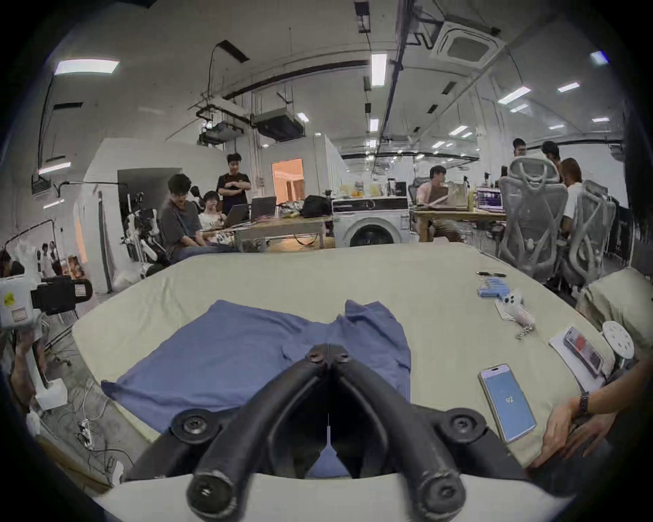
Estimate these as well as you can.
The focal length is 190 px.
| viewer distance to pixel (262, 164) | 5.9 metres |
| pixel (298, 104) depth estimate | 5.9 metres |
| true distance pixel (404, 162) to pixel (187, 224) | 8.4 metres |
| pixel (187, 224) observed depth | 1.6 metres |
| pixel (296, 259) vs pixel (404, 162) nearer | pixel (296, 259) |
| pixel (429, 115) minus pixel (203, 225) depth | 4.0 metres |
